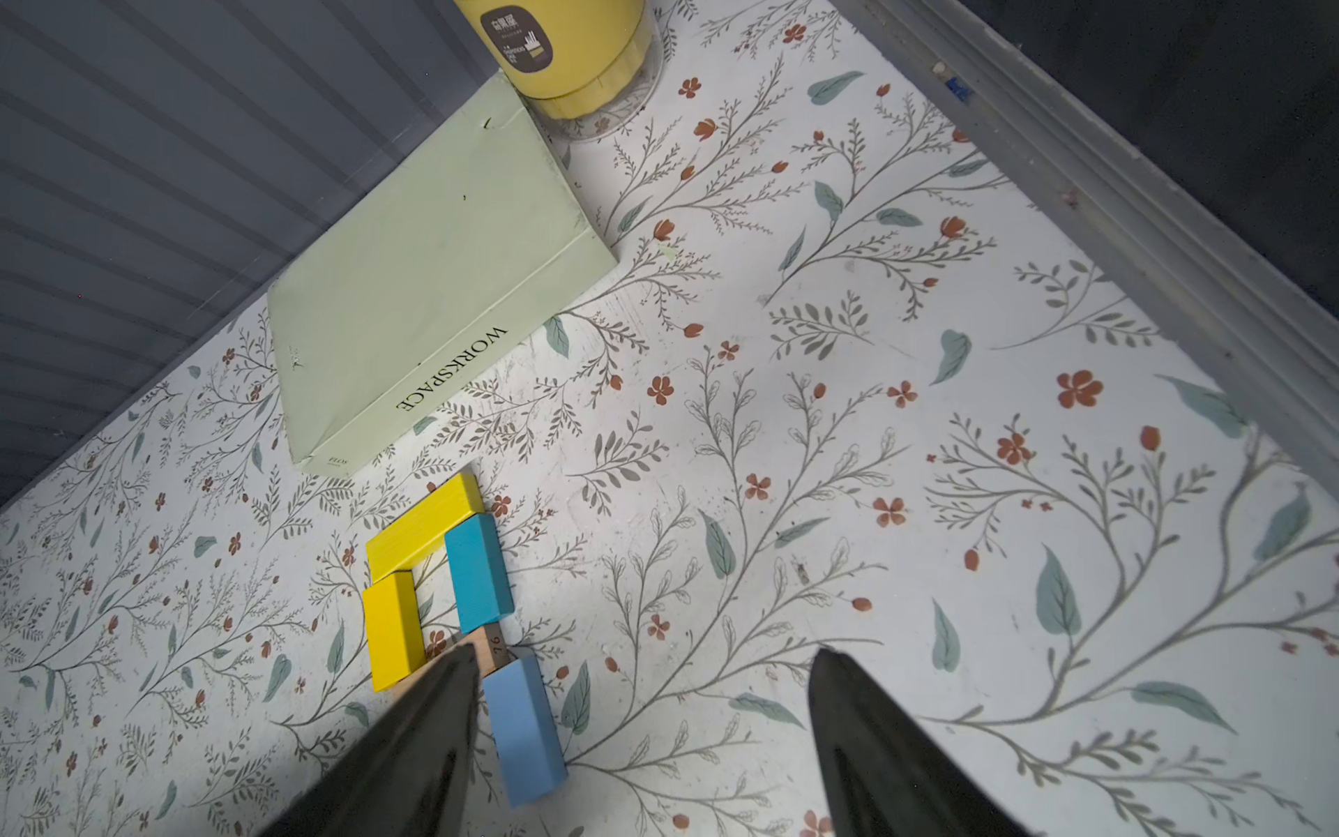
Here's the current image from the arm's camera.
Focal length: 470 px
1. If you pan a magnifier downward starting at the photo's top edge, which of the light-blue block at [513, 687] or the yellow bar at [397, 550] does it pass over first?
The yellow bar
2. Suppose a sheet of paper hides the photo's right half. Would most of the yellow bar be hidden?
No
